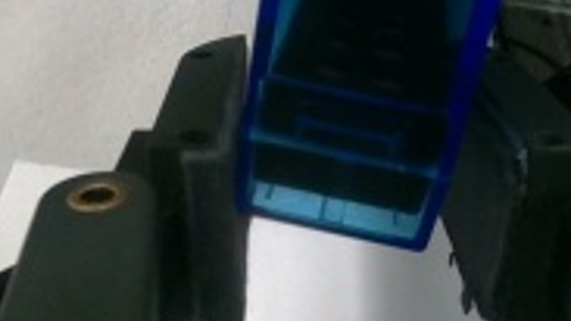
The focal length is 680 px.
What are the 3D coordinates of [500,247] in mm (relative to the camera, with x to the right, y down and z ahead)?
(27, 11, 84)

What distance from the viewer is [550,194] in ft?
0.260

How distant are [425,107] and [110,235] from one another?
0.127 ft

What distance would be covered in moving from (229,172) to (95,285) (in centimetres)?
2.2

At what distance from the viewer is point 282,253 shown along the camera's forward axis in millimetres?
205

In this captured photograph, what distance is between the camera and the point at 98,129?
22.6 centimetres

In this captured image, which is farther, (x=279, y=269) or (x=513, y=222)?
(x=279, y=269)

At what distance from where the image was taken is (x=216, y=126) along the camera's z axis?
8.3cm

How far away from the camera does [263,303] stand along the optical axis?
0.195 metres

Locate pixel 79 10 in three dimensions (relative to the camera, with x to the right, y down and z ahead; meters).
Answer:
(-0.079, -0.057, 0.260)

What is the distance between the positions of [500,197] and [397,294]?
0.403 feet

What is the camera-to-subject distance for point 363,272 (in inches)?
8.06

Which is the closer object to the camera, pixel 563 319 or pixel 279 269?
pixel 563 319

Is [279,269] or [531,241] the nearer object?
[531,241]

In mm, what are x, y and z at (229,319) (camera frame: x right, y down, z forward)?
(-7, 21, 88)

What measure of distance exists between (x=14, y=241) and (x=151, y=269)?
0.484 ft

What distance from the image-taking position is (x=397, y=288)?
20.3 cm

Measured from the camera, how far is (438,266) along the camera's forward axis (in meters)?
0.209

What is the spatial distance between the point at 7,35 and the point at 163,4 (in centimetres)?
5.9

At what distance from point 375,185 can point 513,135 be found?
0.71 inches

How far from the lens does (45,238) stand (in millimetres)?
71
